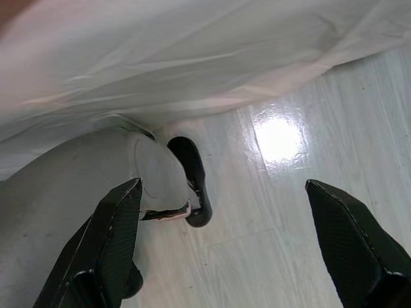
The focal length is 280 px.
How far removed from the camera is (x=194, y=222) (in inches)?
22.81

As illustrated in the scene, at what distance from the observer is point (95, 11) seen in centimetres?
13.0

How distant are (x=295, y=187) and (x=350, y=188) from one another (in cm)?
11.3

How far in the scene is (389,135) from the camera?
0.55 m

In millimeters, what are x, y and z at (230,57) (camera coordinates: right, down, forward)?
(22, -82, 231)

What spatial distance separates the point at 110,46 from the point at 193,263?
0.53 metres

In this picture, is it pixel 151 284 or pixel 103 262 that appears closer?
pixel 103 262

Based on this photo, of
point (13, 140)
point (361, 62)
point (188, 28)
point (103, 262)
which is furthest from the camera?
point (361, 62)

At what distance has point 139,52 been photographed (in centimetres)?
17.3

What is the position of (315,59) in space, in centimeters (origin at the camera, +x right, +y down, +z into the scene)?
(13.1, -11.2, 32.2)

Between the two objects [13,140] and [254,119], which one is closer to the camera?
[13,140]

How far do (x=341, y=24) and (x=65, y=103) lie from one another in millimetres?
247

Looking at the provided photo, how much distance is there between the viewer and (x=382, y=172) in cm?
55.8

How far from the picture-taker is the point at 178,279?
59.7 cm

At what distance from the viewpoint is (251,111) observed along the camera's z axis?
55.9 centimetres

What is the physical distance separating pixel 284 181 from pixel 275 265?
0.601ft

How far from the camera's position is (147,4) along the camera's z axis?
136mm

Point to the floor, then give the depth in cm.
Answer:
[284, 217], 57.6 cm
